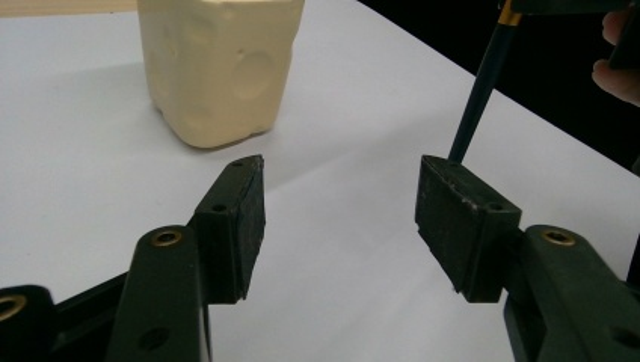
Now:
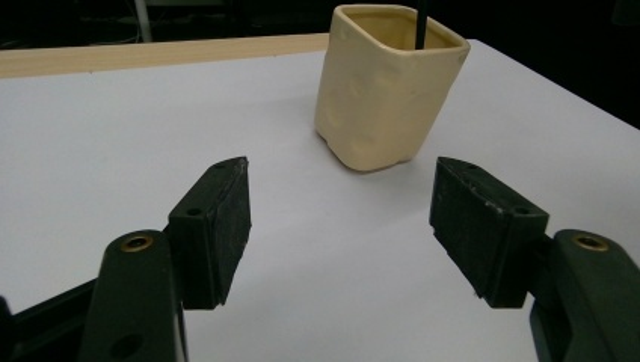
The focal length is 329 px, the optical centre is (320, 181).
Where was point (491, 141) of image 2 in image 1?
[360, 104]
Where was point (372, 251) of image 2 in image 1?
hidden
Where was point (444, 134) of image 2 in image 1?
[311, 100]
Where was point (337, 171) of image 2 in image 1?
[178, 150]
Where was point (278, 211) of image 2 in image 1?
[90, 209]
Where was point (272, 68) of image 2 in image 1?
[104, 28]
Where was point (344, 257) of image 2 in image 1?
hidden
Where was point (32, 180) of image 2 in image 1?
out of view
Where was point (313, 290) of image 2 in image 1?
hidden
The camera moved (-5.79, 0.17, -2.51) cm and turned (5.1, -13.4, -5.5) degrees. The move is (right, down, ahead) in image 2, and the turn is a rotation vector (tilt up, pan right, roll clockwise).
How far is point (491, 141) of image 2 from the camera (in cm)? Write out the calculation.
Match in image 1: (360, 104)
Lens distortion: small
With the camera's turn undone = (360, 104) rotated by (-5.1, 13.4, 5.5) degrees = (447, 139)
Disparity in x = 447 - 491 = -44 px
Pixels from centre = 447 - 320 = 127 px
Depth = (focal length * move right - pixels from centre * move ahead) / disparity = (329 * (-5.79) - 127 * (-2.51)) / (-44) = (-1904.91 - (-318.77)) / (-44) = -1586.14 / (-44) = 36.0 cm
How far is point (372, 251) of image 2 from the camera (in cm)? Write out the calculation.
Match in image 1: hidden, so can't triangulate
Estimated depth ~ 22.9 cm
